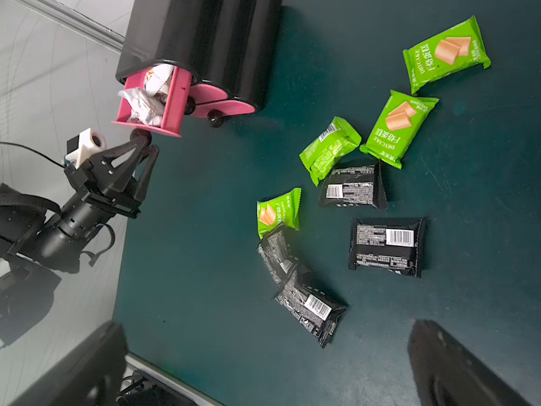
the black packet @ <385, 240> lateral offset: right 5.0 inches
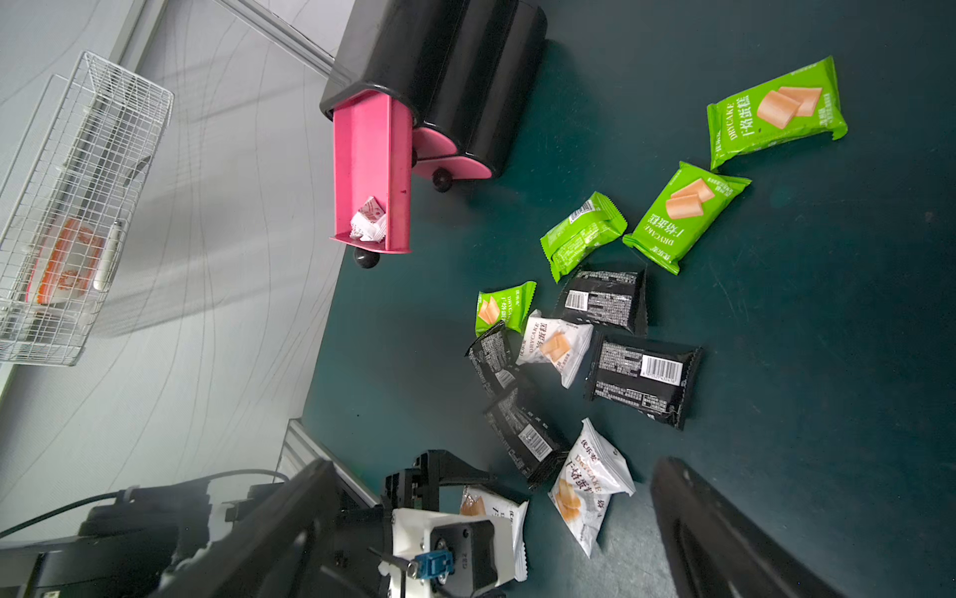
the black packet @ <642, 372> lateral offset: right 4.6 inches
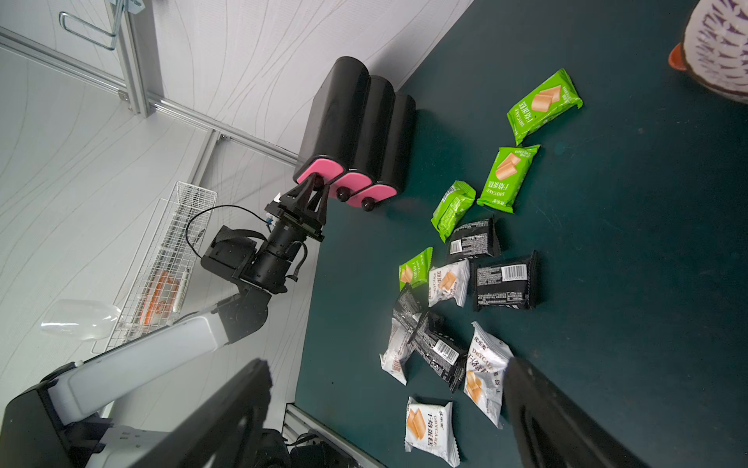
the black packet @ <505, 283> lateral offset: right 5.2 inches
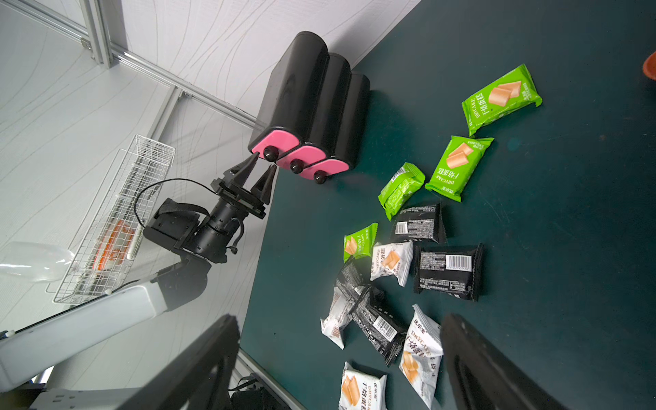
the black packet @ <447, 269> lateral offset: right 4.9 inches
